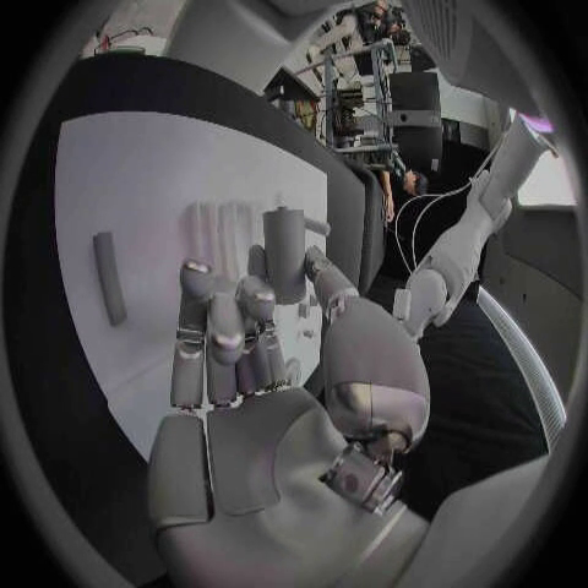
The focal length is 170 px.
(1) I'm trying to tell which is farther from the camera, point [229, 174] or point [353, 120].
Solution: Point [353, 120]
(2) I'm trying to tell which is farther from the camera, point [350, 192] or point [403, 135].
Solution: Point [403, 135]
(3) I'm trying to tell which is farther from the camera, point [428, 279] or point [375, 213].
Solution: Point [375, 213]
(4) For this image, determine the depth of point [233, 141].
Solution: 134 millimeters
(5) Distance of point [403, 135] relative to point [428, 279]?
Solution: 1048 millimeters
(6) Quick check: how far is point [233, 141] from point [229, 174]?
Solution: 30 millimeters
